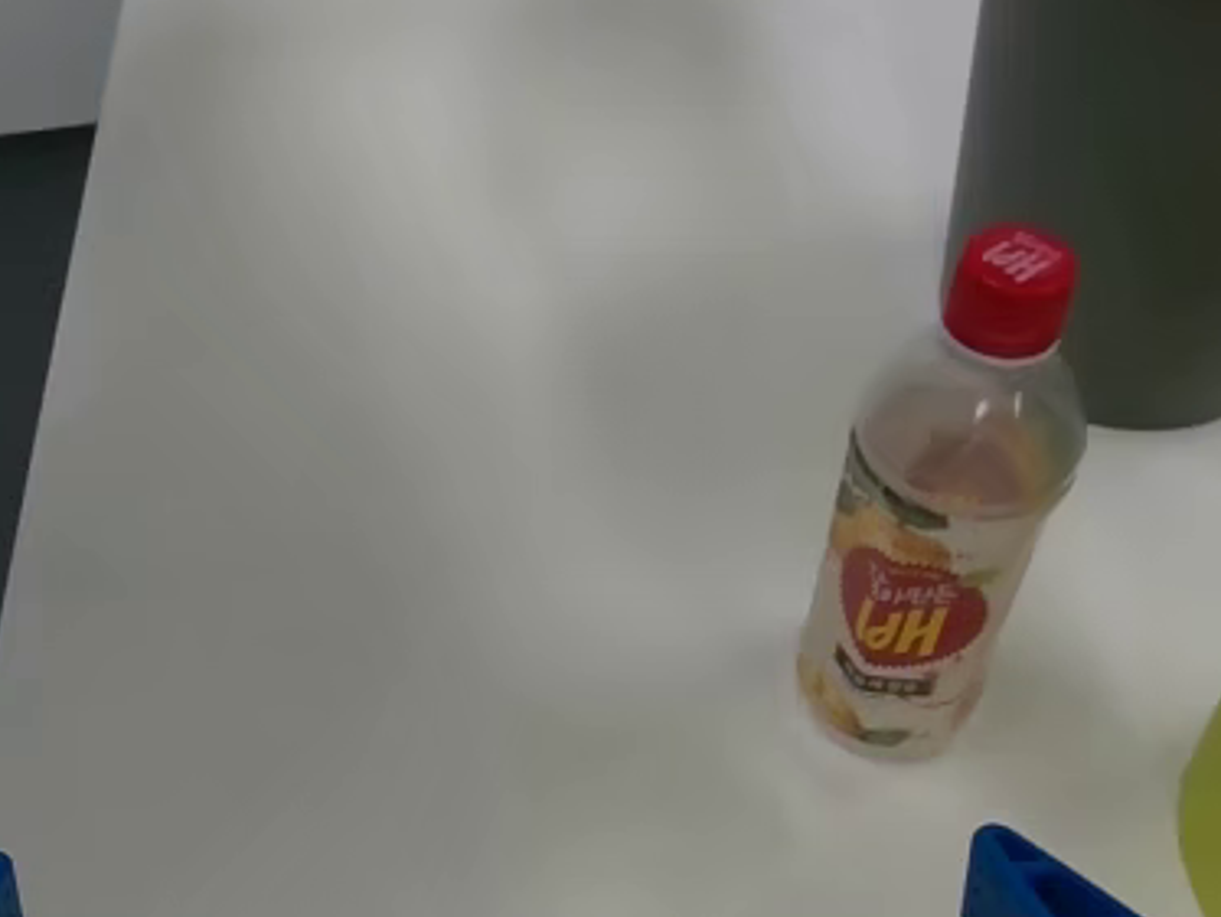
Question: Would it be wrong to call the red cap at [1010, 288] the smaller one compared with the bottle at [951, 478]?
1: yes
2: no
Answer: 2

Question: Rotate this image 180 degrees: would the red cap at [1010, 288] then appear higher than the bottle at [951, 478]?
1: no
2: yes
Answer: 1

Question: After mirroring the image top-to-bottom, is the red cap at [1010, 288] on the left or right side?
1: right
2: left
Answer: 1

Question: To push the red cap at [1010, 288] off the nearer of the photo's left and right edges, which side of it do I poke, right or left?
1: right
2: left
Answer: 2

